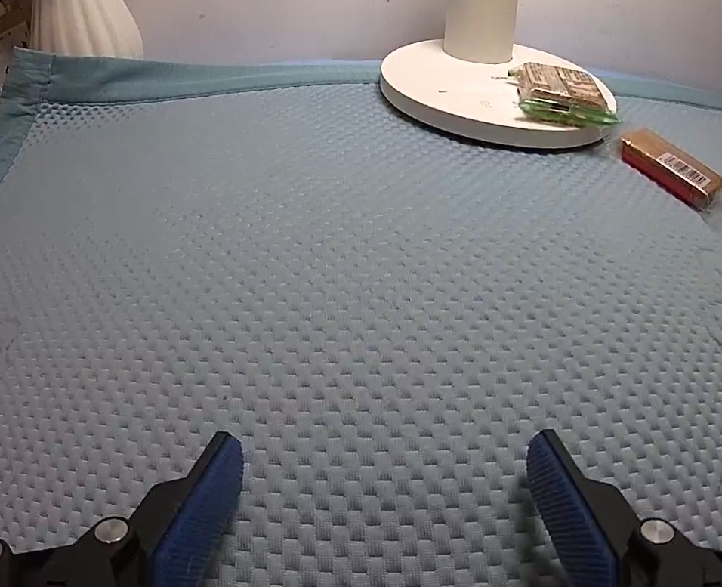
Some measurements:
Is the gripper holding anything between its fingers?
No, there is nothing between its fingers.
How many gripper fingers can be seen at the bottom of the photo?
Two gripper fingers can be seen.
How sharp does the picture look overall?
Slightly soft and grainy
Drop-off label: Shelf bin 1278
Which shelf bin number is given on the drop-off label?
The label gives shelf bin 1278.
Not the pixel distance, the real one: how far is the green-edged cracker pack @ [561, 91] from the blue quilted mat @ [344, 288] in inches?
6.5 inches
